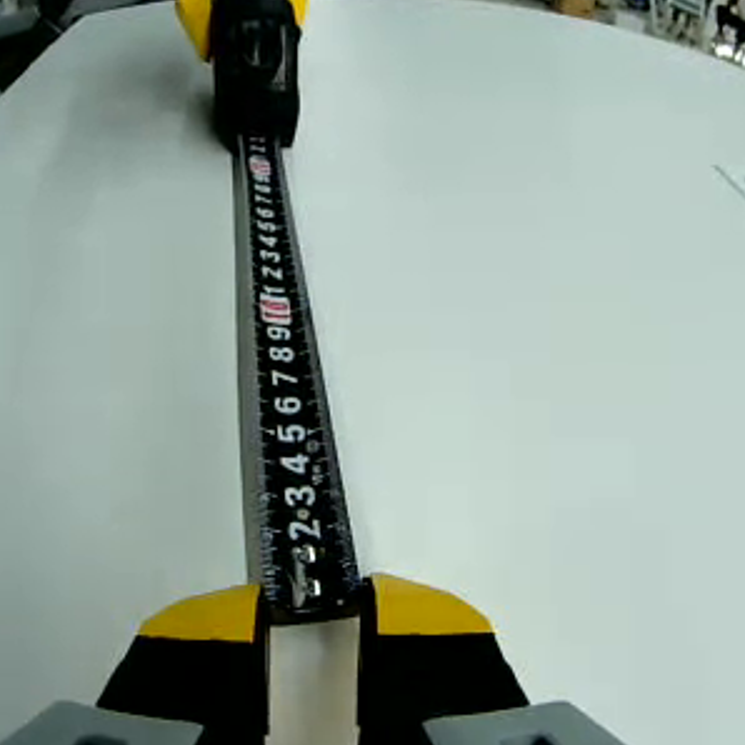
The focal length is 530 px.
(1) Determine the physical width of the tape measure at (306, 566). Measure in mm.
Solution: 24
